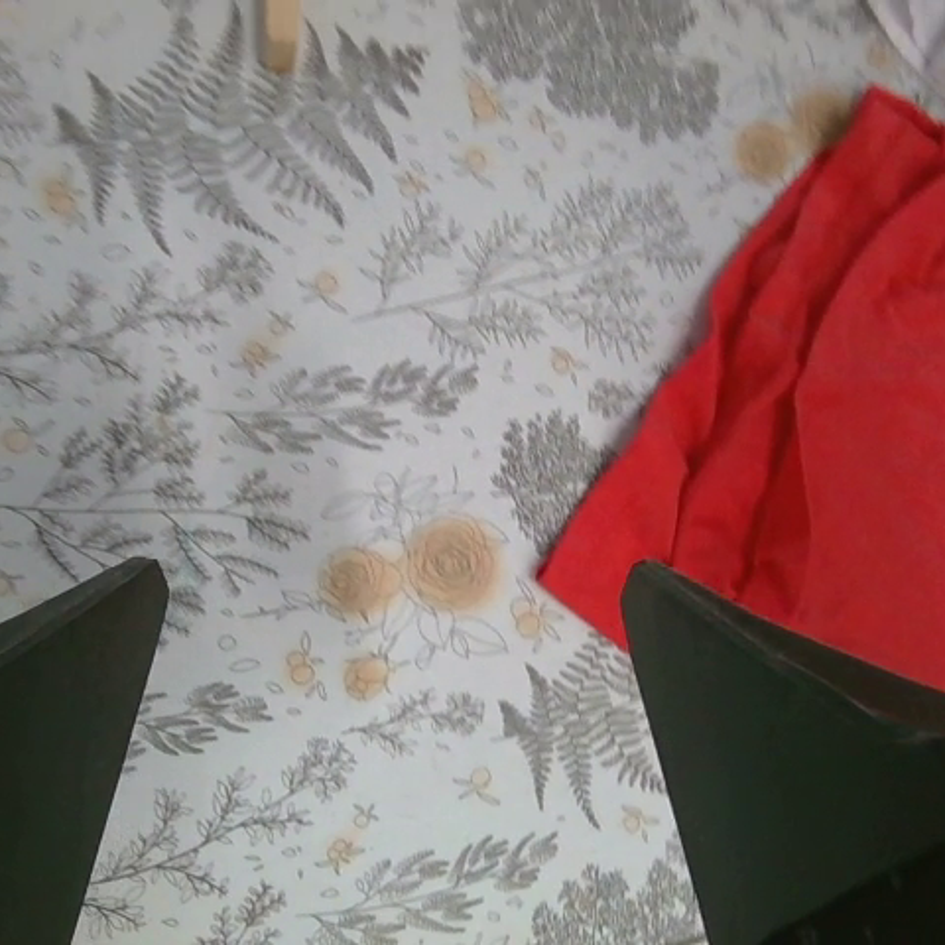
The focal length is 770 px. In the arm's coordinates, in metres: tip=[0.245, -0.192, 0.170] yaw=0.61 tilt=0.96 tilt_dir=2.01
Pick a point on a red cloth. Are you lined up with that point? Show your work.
Red cloth: at (831, 467)
Spot straight below the gripper: (299, 554)
Offset right in the picture ≈ 0.232 m
Offset up in the picture ≈ 0.038 m
Picture right, in the arm's axes = (cos(yaw), sin(yaw)) = (cos(0.61), sin(0.61)) = (0.820, 0.573)
Picture up, in the arm's axes = (-sin(yaw), cos(yaw)) = (-0.573, 0.820)
Move = offset right · picture right + offset up · picture up = 0.232 · (0.820, 0.573) + 0.038 · (-0.573, 0.820) = (0.168, 0.164) m
Goal = tip + move = (0.245, -0.192) + (0.168, 0.164) = (0.413, -0.028) m
Length of the move = √(0.168² + 0.164²) = 0.235 m
Lined up (within 0.02 m)? 0.235 ≥ 0.02, so no
